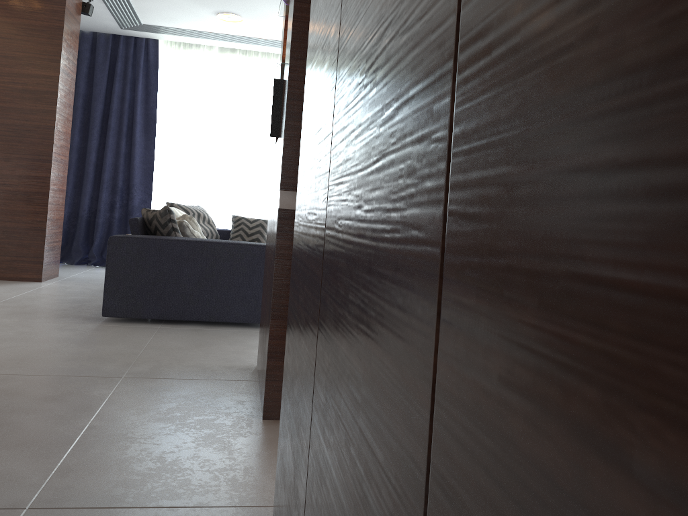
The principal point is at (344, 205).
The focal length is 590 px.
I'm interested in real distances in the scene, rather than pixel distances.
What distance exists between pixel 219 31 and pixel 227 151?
134cm

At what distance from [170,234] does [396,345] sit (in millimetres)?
3371

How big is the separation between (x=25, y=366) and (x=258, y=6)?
386 cm

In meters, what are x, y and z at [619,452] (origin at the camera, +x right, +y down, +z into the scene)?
(0.08, 0.07, 0.18)

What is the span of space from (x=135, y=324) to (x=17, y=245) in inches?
82.7

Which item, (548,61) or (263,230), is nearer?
(548,61)

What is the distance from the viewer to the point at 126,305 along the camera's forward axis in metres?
3.41

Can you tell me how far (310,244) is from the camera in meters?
1.01

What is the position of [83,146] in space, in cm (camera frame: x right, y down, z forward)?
(-286, -65, 653)

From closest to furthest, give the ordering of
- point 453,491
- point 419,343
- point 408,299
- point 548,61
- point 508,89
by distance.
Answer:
point 548,61
point 508,89
point 453,491
point 419,343
point 408,299

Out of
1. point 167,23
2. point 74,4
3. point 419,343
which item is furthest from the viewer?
point 167,23

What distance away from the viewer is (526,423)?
9.3 inches

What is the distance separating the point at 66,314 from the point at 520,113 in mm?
3802

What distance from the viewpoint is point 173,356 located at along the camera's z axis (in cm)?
272

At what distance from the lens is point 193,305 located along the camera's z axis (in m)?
3.47

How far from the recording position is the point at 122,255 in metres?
3.41

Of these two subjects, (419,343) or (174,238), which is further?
(174,238)

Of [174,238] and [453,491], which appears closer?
[453,491]

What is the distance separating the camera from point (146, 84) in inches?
261

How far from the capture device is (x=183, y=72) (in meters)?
6.79

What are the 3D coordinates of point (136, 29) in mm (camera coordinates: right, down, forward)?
(-2197, -1857, 6270)

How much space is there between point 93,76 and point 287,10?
4817 mm

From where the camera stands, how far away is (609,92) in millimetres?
198
